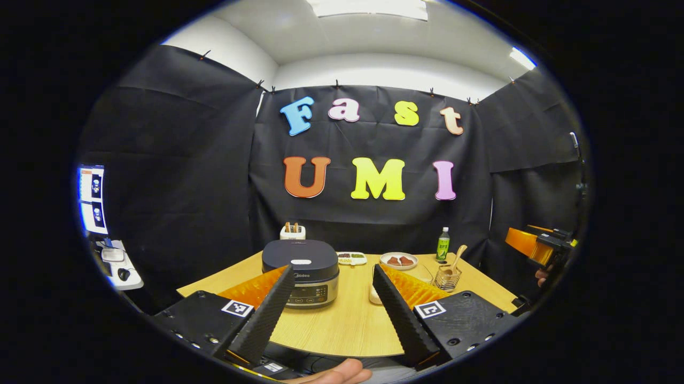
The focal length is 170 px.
is the spot at pixel (304,86) more distant from the lens than the spot at pixel (467,156)
Answer yes or no.
Yes
If I'm looking through this camera, how far away is the spot at pixel (323,144)? Tell me briefly.
37.6 inches, roughly.
Tell me by how much the spot at pixel (444,175) is farther from the camera than the spot at pixel (284,317). Tell me briefly.
22.1 inches.
Need depth of the spot at pixel (401,174) from the camera. Tell me briefly.
Maybe 36.1 inches.
Now find how far the spot at pixel (304,86) is from the spot at pixel (467,156). Tell me briefly.
About 50.8 inches apart.
Estimate the camera's range to the spot at pixel (322,212). Tell me briefly.
Roughly 36.5 inches from the viewpoint.
what is distance between the spot at pixel (322,212) and the spot at pixel (401,174)
Tell me briefly.
I get 19.8 inches.
